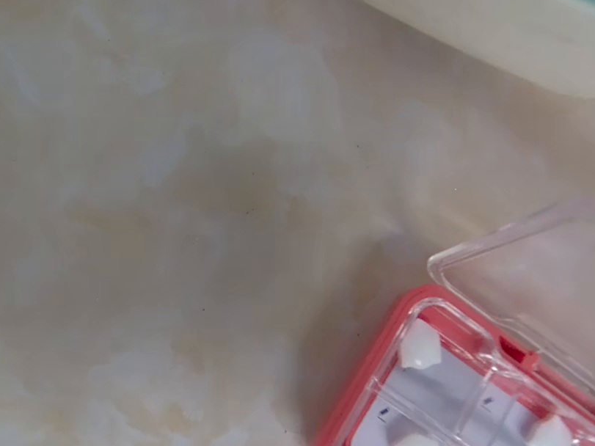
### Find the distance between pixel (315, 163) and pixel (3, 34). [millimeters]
95 millimeters

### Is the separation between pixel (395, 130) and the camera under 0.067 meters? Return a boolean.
false

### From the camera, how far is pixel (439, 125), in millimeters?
159 millimeters

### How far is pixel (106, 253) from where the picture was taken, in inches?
5.5 inches

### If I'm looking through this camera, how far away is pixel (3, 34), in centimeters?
14.3 centimeters

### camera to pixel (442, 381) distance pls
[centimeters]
14.6 centimeters

